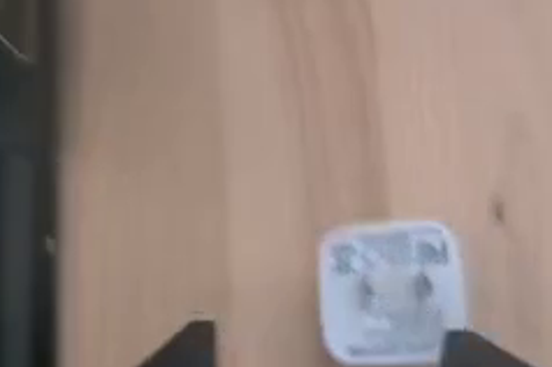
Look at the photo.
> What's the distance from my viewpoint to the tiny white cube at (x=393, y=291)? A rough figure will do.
approx. 17 centimetres
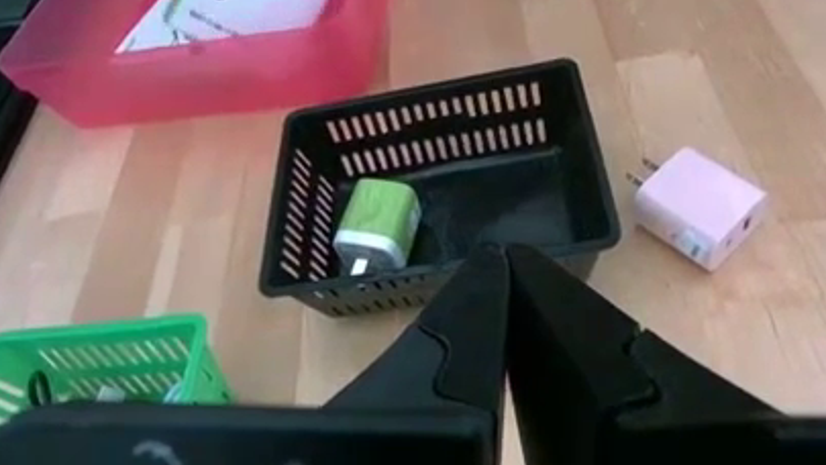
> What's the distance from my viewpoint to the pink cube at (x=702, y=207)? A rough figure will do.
approx. 29 centimetres
